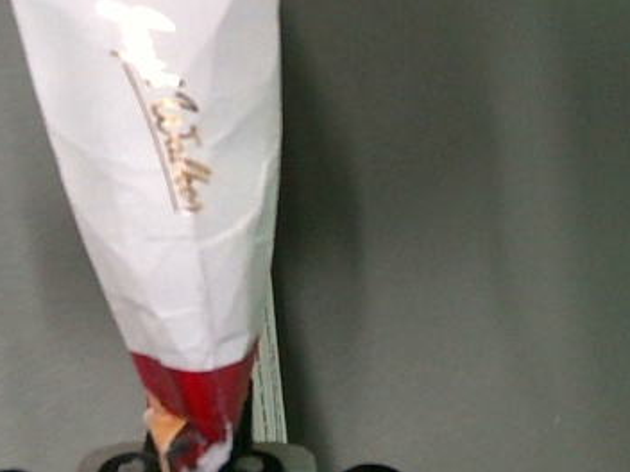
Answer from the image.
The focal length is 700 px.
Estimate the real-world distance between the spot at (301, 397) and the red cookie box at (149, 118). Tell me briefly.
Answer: Estimated: 154 mm.
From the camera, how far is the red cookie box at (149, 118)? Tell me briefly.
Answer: The red cookie box at (149, 118) sits about 81 mm away.
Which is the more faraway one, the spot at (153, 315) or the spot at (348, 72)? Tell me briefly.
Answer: Farther: the spot at (348, 72)
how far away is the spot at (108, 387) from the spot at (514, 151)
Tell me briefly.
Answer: About 145 mm, straight-line.
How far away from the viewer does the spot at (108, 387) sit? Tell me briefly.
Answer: 203 mm.
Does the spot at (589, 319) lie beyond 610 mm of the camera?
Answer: no
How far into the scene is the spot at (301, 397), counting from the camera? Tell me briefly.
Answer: It's roughly 220 mm from the lens.
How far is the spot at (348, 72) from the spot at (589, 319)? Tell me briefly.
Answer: Around 119 mm, point to point.
